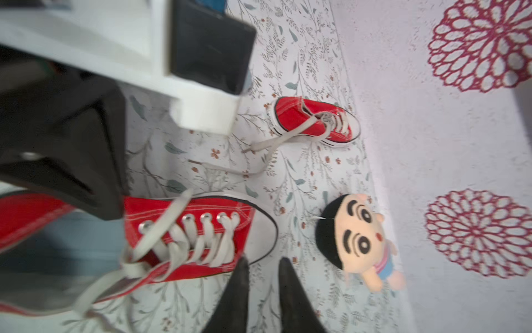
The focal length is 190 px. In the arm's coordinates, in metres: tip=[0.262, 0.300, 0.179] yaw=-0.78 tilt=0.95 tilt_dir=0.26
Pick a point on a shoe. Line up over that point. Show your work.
Shoe: pixel (183, 237)
Where the gripper would land: (205, 251)
Error right in the image ≈ -0.022 m
Error up in the image ≈ 0.011 m
Image right, in the arm's axes = (cos(yaw), sin(yaw)) = (cos(-0.78), sin(-0.78)) = (0.711, -0.703)
Image up, in the arm's axes = (-sin(yaw), cos(yaw)) = (0.703, 0.711)
Move = error right * image right + error up * image up = -0.022 * (0.711, -0.703) + 0.011 * (0.703, 0.711) = (-0.008, 0.023) m
New position = tip + move = (0.262, 0.300) + (-0.008, 0.023) = (0.254, 0.323) m
Distance to move = sqrt((-0.008)^2 + 0.023^2) = 0.024 m
Lined up before the move (within 0.02 m)? 0.024 >= 0.02, so no
